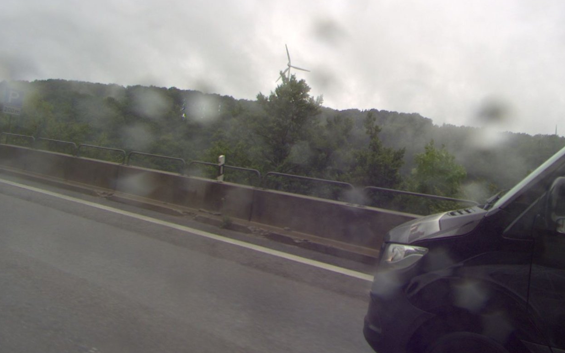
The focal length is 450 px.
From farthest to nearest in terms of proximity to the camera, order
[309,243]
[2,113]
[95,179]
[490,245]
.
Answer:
[2,113]
[95,179]
[309,243]
[490,245]

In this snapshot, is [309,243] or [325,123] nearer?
[309,243]

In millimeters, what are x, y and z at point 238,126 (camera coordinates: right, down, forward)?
(-2166, -2418, 23198)

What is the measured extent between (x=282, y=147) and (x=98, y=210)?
434 inches

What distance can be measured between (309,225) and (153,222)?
3.07m

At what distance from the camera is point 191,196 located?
11.3 m

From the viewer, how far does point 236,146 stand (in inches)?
733

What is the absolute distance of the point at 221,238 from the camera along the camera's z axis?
27.7 feet

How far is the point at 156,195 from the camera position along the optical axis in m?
12.2

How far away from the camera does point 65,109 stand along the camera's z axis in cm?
1873

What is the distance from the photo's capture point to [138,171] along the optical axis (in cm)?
1265

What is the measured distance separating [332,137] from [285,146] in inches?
129

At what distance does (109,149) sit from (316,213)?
23231 millimetres

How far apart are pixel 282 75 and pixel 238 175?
6.52 meters

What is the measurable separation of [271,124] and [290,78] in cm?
376

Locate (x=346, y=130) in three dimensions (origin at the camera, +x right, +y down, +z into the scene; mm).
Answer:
(2979, -2066, 20644)

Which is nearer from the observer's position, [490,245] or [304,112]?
[490,245]

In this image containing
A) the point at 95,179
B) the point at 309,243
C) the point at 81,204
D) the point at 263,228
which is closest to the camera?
the point at 309,243

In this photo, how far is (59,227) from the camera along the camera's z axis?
7.94 meters

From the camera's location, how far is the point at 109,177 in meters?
13.5

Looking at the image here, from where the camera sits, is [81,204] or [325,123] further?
[325,123]

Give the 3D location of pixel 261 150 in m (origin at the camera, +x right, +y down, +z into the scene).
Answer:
(-0.90, -1.14, 20.74)

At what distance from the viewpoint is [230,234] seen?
9.23m
